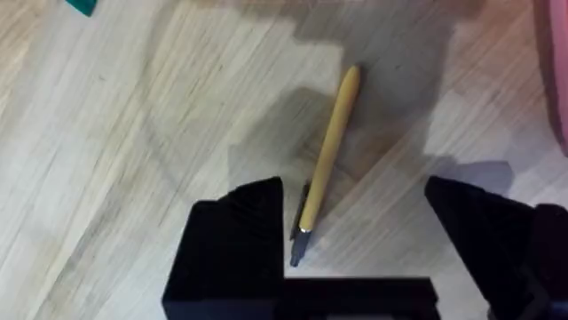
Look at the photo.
Query: Is the surface at (86, 156) or is the surface at (488, 89) the farther one from the camera?
Result: surface at (86, 156)
Query: what depth is the surface at (94, 152) at
Use cm. Number only.
Result: 23.5
Query: From the viewpoint of this shot, is the surface at (70, 228) under 60 cm away? Yes or no?
Result: Yes.
Query: Which sits in front relative to the camera, the surface at (319, 242) or the surface at (513, 132)?
Result: surface at (513, 132)
Query: What distance is the surface at (98, 49) from the camera at, in cm? Number only.
Result: 20.9
